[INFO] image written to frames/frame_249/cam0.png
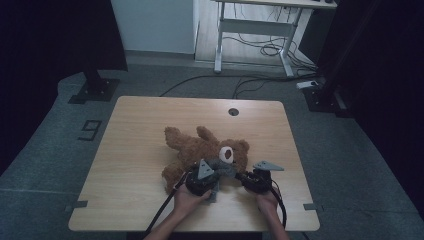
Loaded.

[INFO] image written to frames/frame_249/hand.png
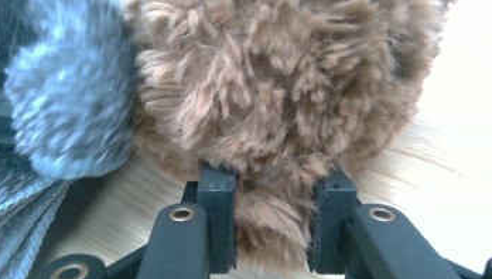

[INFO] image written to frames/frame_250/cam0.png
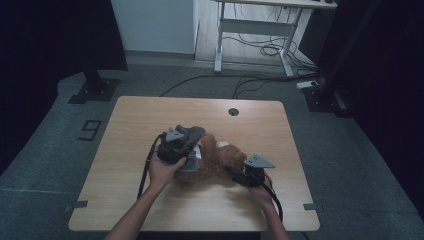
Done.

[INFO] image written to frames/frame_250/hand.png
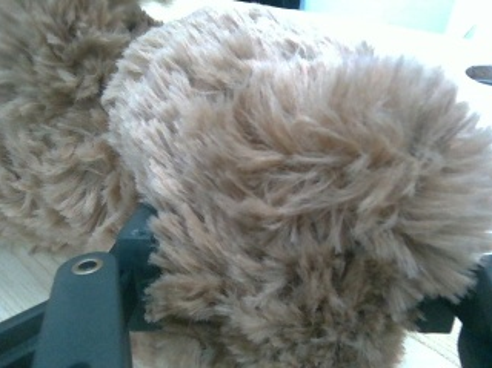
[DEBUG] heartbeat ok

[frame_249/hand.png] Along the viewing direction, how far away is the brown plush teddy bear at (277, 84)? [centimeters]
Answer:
7.8 centimeters.
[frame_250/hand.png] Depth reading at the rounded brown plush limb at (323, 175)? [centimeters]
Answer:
6.8 centimeters.
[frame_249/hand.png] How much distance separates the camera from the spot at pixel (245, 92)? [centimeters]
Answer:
7.7 centimeters.
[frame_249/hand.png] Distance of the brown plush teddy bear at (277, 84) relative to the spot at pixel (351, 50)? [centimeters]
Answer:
1.9 centimeters.
